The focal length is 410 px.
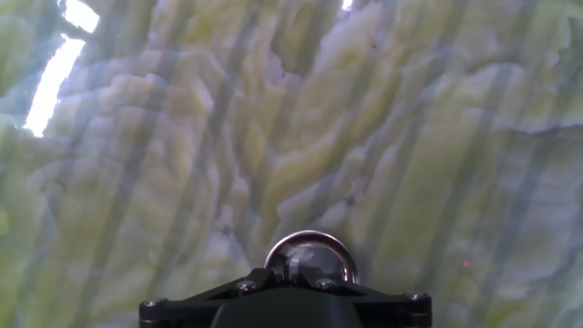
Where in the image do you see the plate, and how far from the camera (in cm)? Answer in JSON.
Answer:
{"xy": [313, 251], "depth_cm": 25.8}

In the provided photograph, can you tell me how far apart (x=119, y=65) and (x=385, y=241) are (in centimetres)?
20.1

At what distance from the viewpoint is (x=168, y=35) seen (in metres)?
0.257

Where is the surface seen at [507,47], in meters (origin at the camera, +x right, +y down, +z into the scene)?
(0.132, -0.069, 0.255)

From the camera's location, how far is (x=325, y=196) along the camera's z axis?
262mm

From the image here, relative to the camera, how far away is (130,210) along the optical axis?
0.264m

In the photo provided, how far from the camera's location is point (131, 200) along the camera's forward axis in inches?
10.38

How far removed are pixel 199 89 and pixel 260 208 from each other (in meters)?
0.084

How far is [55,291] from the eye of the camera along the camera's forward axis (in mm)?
268

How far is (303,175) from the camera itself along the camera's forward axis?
261 millimetres

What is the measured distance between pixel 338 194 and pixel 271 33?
0.359ft

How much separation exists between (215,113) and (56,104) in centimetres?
10.0

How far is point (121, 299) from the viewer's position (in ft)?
0.878

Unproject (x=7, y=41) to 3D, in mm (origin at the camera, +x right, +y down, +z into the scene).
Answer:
(-180, -75, 259)

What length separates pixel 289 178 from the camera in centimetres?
26.1
